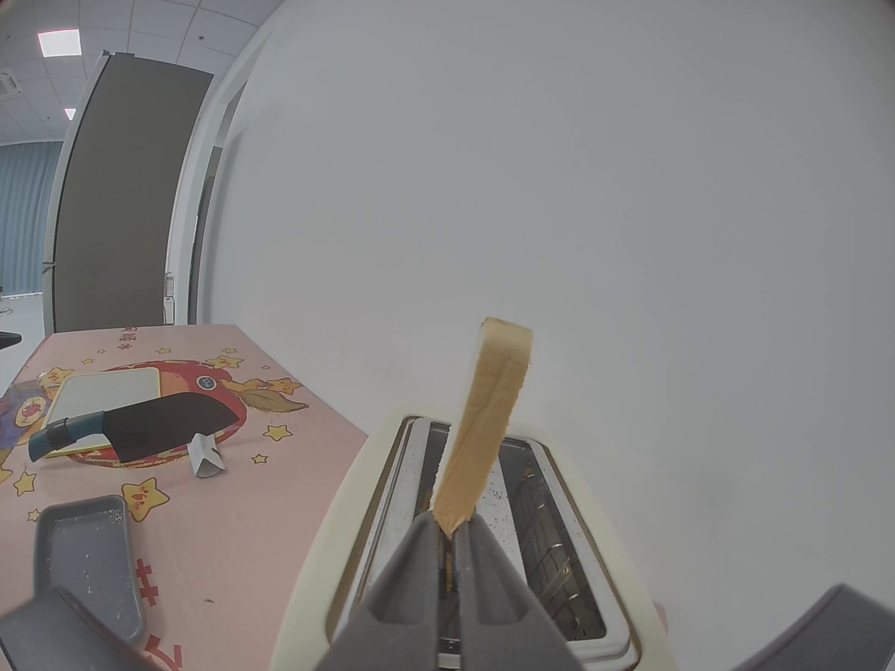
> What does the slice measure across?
0.5 inches.
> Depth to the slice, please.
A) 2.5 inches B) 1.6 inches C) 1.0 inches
A) 2.5 inches
